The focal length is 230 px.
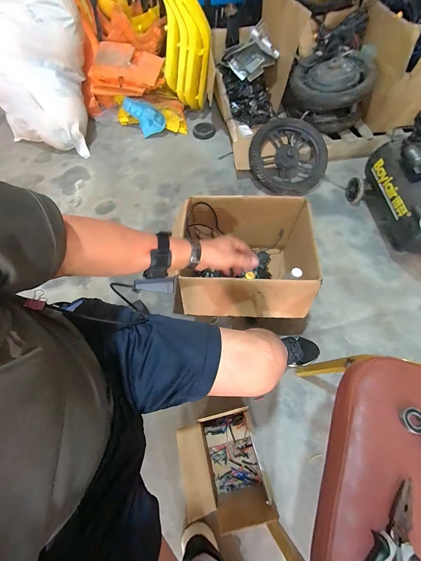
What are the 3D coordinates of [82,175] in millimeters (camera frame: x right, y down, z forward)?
(-689, -565, 1269)

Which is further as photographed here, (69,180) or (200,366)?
(69,180)

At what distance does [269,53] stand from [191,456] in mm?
1675

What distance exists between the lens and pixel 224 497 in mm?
632

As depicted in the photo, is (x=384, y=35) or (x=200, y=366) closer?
(x=200, y=366)

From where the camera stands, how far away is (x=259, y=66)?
118.7 cm

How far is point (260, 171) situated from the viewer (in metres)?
1.13

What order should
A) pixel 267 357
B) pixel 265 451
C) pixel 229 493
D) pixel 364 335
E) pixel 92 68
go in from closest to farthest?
1. pixel 267 357
2. pixel 229 493
3. pixel 265 451
4. pixel 364 335
5. pixel 92 68

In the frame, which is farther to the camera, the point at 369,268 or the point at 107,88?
the point at 107,88

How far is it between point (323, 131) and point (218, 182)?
0.60 metres

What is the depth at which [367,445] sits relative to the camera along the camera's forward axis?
35.0 cm

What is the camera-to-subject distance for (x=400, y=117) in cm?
111.6

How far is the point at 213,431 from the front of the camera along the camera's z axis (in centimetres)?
72.1

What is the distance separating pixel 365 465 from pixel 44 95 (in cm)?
176.6

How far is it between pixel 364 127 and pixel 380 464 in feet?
4.75

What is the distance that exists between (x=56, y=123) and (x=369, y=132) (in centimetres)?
160.3

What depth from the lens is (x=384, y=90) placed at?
107.4cm

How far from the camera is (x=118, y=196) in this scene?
1220 millimetres

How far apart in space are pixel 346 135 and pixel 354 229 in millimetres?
500

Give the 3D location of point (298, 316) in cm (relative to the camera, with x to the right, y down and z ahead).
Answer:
(26.6, 10.8, 71.2)

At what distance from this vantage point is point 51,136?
4.136ft

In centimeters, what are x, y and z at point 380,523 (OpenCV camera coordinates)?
(21.5, 30.8, 29.8)

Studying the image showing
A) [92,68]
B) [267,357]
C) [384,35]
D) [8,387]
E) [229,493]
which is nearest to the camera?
[8,387]
